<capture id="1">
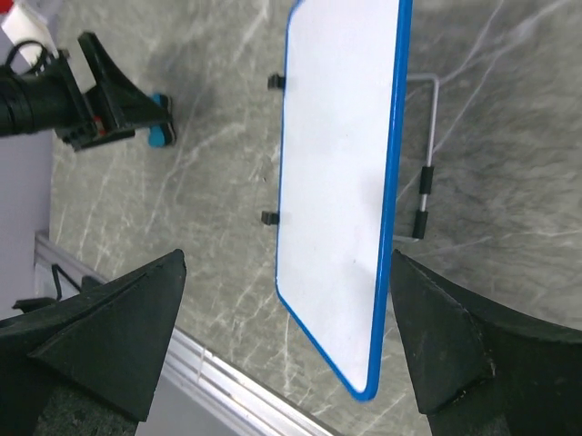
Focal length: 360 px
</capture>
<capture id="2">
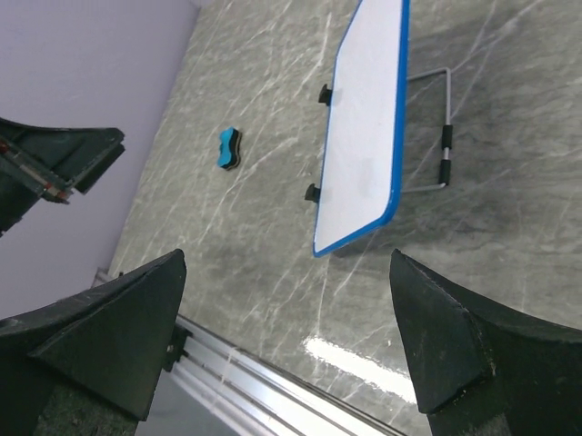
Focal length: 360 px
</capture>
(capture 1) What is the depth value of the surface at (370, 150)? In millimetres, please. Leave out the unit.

208

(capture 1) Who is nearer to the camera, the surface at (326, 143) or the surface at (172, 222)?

surface at (326, 143)

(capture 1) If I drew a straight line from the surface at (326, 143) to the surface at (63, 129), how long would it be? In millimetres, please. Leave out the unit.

312

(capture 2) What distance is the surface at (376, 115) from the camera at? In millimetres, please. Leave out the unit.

291

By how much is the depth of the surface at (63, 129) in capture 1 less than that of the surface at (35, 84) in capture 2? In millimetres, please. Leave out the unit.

308

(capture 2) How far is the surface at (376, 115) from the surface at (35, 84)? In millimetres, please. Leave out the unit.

737

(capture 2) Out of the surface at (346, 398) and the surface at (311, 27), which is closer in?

surface at (346, 398)

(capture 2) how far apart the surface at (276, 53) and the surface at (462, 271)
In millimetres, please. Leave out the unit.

495

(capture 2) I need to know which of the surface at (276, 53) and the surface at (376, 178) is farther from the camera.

surface at (276, 53)

